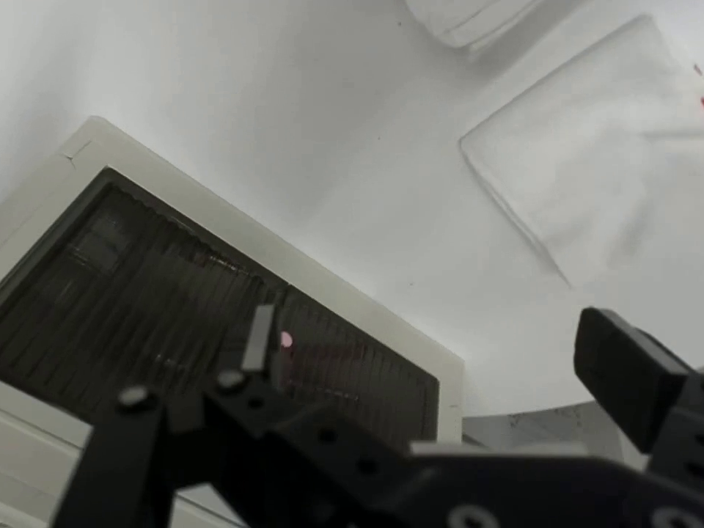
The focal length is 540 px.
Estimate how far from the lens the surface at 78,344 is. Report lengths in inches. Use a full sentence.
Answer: From where the picture was taken, the surface at 78,344 is about 14.1 inches away.
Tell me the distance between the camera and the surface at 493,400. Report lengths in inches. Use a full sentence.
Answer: The surface at 493,400 sits 25.1 inches from the camera.
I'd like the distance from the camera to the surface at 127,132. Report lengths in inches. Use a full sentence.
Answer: The estimated depth of the surface at 127,132 from the camera is 19.0 inches.
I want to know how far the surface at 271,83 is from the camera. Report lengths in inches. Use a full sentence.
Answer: Measured from the camera, the surface at 271,83 is 16.6 inches away.
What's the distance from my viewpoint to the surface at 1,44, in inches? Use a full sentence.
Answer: Relative to the camera, the surface at 1,44 sits at a depth of 17.5 inches.
